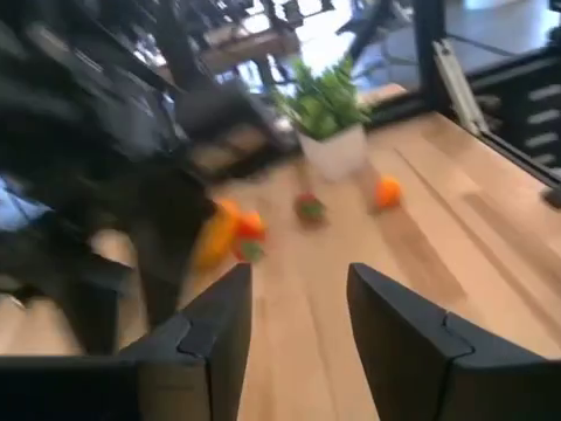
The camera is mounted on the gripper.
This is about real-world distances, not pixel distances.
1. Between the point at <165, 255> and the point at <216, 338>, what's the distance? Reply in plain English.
Straight-line distance, the point at <165, 255> to the point at <216, 338>: 11.2 centimetres.
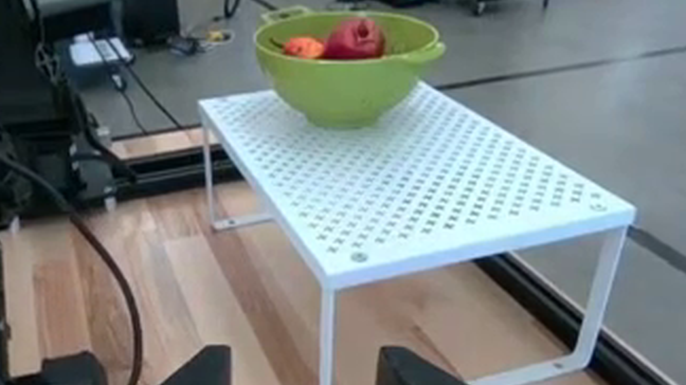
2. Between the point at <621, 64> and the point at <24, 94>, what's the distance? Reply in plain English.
Straight-line distance, the point at <621, 64> to the point at <24, 94>: 411.7 centimetres.
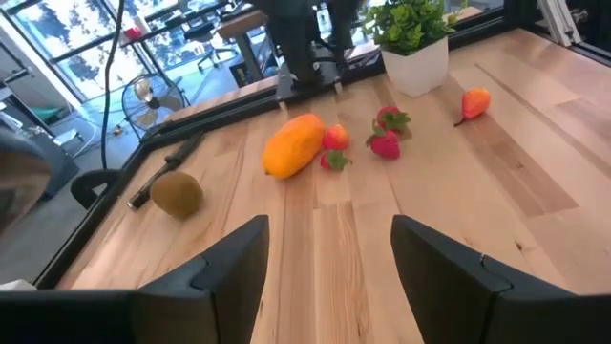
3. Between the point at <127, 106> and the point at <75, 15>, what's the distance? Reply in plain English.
Straight-line distance, the point at <127, 106> to the point at <75, 15>: 189.3 centimetres.
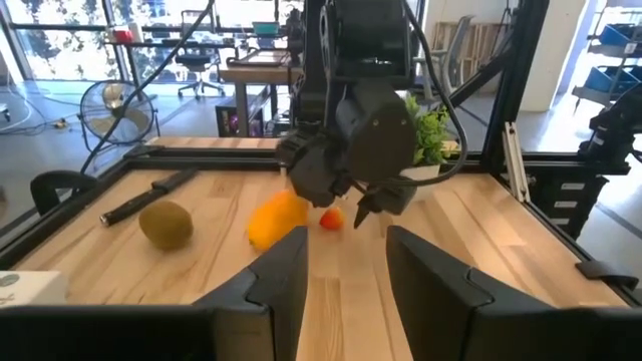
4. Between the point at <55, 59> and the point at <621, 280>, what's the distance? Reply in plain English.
Straight-line distance, the point at <55, 59> to the point at <621, 280>: 507.1 centimetres.
